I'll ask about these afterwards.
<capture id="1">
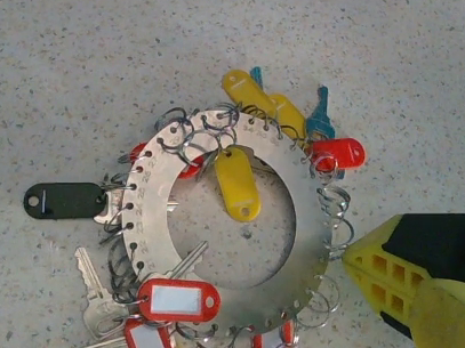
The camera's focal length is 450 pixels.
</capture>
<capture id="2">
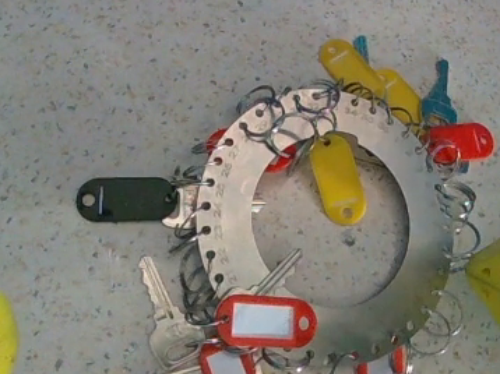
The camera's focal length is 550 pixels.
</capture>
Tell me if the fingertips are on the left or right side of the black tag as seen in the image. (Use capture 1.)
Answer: Right
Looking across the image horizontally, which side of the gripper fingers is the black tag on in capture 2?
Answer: Left
